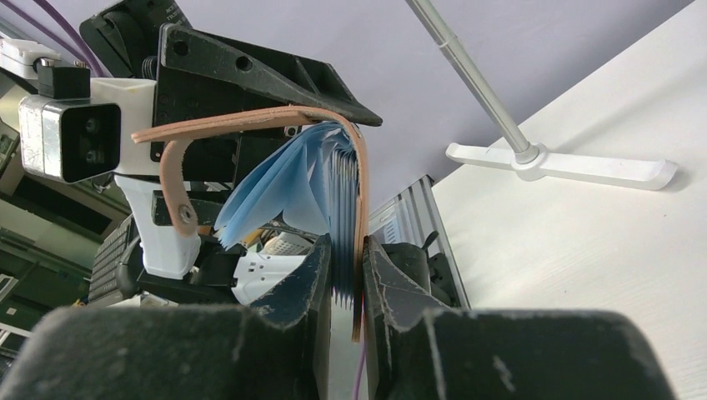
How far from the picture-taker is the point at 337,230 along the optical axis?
13.4cm

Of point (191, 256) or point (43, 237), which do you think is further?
point (43, 237)

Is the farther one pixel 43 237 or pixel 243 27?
pixel 43 237

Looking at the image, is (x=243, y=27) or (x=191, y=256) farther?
(x=243, y=27)

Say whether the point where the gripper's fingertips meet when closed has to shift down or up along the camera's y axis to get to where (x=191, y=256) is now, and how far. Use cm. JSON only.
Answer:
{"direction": "down", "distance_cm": 5.4}

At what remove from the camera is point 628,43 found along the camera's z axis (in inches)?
23.47

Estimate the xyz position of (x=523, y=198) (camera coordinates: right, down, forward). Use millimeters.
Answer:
(264, -4, 553)

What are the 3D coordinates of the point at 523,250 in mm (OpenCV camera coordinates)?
(241, 69, 506)

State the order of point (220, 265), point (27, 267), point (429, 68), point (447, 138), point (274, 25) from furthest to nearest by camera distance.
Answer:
point (27, 267) > point (447, 138) > point (429, 68) > point (274, 25) > point (220, 265)

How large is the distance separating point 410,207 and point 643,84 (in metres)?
0.41

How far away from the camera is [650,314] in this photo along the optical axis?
36.1cm

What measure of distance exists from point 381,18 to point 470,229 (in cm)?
36.9

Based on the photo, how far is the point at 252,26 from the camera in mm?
573

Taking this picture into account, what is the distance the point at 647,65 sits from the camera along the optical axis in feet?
1.71

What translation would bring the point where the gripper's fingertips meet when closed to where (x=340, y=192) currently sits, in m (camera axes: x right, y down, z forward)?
(-0.003, -0.020, -0.016)

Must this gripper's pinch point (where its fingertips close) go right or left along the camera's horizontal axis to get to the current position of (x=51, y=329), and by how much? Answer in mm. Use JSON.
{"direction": "left", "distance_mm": 26}

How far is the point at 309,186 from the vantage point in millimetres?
148

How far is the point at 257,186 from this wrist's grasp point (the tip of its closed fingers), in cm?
4.5

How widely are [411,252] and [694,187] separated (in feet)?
1.06

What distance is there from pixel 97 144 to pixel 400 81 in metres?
0.53

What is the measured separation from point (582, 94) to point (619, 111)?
8.1 centimetres

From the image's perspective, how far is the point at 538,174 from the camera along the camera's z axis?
1.789ft

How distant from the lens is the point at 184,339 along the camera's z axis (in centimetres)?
3.2

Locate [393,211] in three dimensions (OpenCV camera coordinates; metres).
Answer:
(0.091, 0.022, 0.780)

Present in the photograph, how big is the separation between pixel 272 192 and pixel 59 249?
5.62 meters

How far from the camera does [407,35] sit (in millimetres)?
587

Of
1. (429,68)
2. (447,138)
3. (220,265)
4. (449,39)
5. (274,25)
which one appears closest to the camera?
(449,39)
